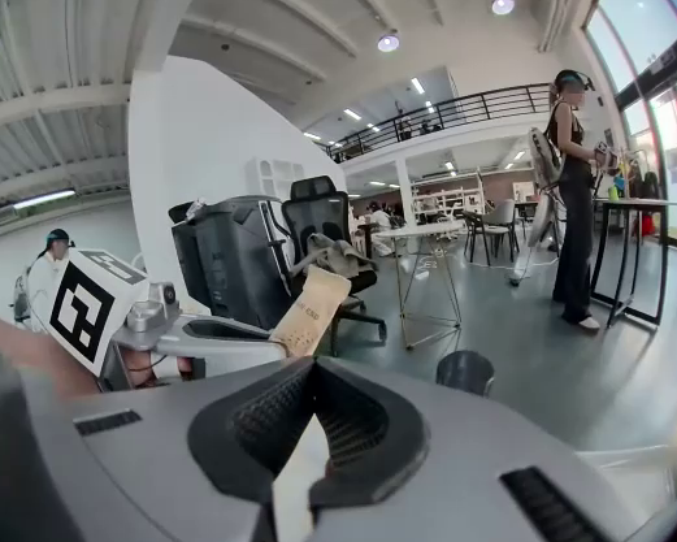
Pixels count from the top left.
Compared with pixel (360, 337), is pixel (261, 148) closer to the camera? no
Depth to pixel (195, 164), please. about 1.80 m
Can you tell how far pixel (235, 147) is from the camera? about 2.25 m
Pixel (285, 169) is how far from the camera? about 2.77 m
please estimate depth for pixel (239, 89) about 2.15 m
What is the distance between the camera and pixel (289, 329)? about 0.18 m
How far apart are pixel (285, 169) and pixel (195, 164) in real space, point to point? about 1.34 m
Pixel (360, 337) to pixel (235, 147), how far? about 2.85 m
